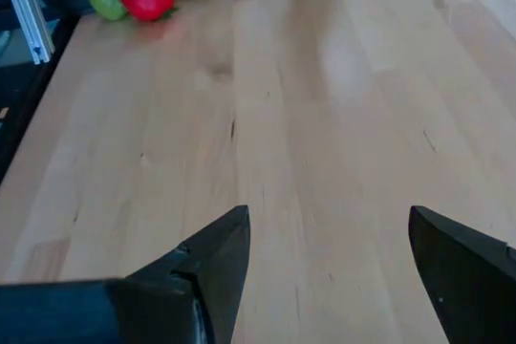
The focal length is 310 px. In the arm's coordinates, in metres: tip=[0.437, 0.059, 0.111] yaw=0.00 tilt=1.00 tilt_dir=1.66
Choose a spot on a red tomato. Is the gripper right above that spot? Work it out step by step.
Red tomato: pixel (151, 14)
Going straight down, the gripper lands at: (342, 303)
Offset right in the image ≈ -0.224 m
Offset up in the image ≈ 0.367 m
Image right, in the arm's axes = (cos(yaw), sin(yaw)) = (cos(0.00), sin(0.00)) = (1.000, 0.000)
Image up, in the arm's axes = (-sin(yaw), cos(yaw)) = (0.000, 1.000)
Move = offset right · image right + offset up · image up = -0.224 · (1.000, 0.000) + 0.367 · (0.000, 1.000) = (-0.224, 0.367) m
Goal = tip + move = (0.437, 0.059) + (-0.224, 0.367) = (0.213, 0.426) m
Length of the move = √((-0.224)² + 0.367²) = 0.430 m
Lined up (within 0.02 m)? 0.430 ≥ 0.02, so no
